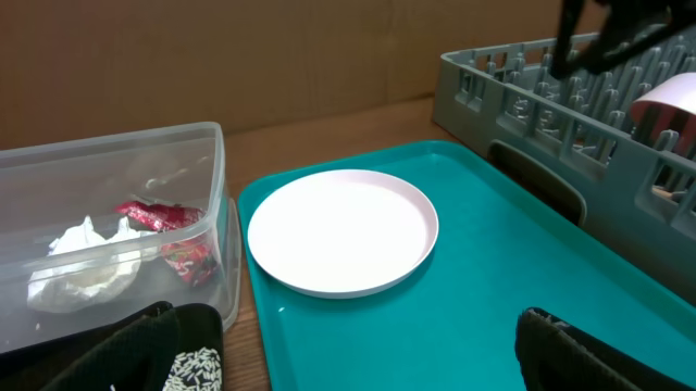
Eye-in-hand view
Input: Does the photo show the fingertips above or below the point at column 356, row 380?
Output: The fingertips appear above the point at column 356, row 380 in the photo.
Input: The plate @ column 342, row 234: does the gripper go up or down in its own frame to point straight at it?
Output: You'd move down.
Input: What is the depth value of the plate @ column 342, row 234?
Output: It's 36.1 centimetres away.
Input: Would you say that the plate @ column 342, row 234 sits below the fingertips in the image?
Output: No.
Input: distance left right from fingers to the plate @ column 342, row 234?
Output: It comes to 0.7 centimetres to the left.
